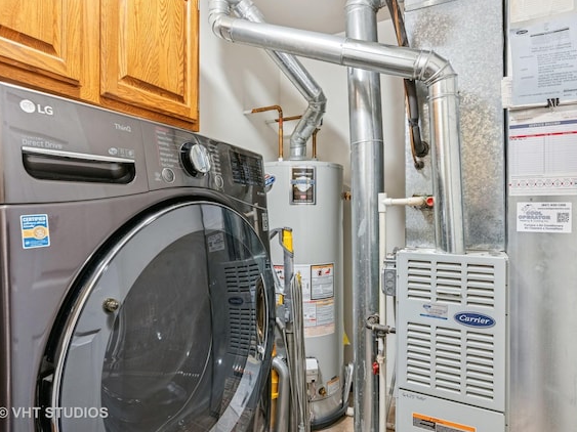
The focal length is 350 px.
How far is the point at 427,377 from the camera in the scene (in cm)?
113

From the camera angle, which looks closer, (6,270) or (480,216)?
(6,270)

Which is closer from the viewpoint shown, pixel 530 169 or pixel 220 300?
pixel 220 300

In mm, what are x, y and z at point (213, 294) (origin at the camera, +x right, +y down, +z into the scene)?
(-183, 191, 847)

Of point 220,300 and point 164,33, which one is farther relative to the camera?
point 164,33

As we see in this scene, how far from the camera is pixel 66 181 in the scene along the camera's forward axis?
1.77ft

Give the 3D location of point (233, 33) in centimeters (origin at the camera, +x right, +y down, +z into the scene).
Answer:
(-22, -74, 141)

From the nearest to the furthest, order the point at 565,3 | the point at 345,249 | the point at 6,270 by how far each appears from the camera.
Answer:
the point at 6,270, the point at 565,3, the point at 345,249

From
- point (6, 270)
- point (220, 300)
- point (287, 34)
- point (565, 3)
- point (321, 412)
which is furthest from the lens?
point (321, 412)

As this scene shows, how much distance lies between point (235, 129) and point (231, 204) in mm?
1166

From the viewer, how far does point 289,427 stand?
41.9 inches

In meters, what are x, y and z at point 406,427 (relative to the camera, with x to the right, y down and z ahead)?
(0.40, 0.71, 1.17)

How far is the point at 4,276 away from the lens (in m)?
0.47

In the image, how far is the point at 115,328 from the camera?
1.98 ft

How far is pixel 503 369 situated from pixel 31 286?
3.88ft

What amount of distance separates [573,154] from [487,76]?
402 millimetres

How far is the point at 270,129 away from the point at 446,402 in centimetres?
171

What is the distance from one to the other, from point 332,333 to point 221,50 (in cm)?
159

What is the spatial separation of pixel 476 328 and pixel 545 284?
9.6 inches

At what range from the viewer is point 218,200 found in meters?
0.83

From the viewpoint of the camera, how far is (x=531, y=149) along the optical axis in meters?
1.06

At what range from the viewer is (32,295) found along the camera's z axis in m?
0.48

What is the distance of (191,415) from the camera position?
77 cm
